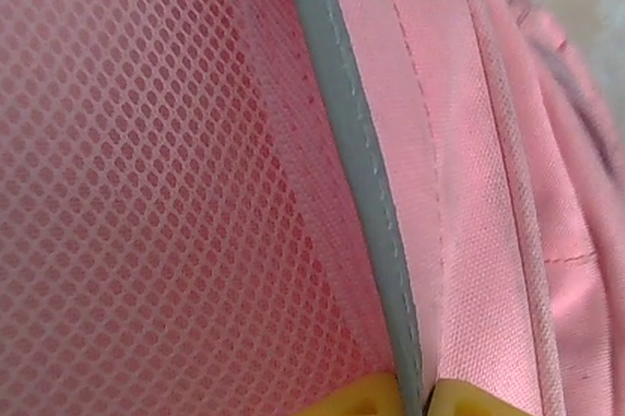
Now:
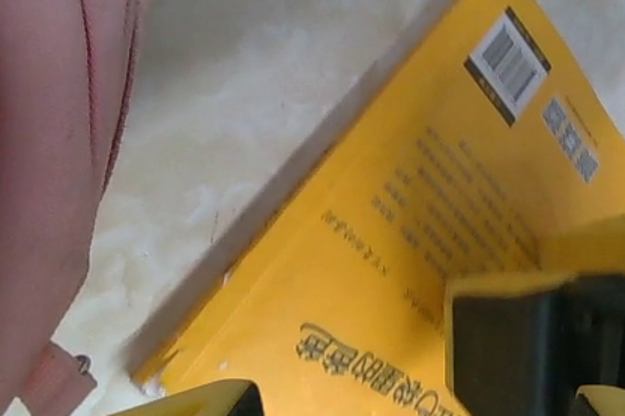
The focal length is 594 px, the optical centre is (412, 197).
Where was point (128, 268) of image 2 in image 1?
out of view
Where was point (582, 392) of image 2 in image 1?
on the gripper
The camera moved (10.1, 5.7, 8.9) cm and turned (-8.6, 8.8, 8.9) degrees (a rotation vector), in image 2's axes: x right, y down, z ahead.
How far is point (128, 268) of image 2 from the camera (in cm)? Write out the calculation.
Same point in image 1: out of view, so can't triangulate
Estimated depth ≈ 17.1 cm
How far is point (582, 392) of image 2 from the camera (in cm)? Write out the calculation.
Same point in image 1: it moves with the camera, so can't triangulate
Estimated depth ≈ 8.9 cm
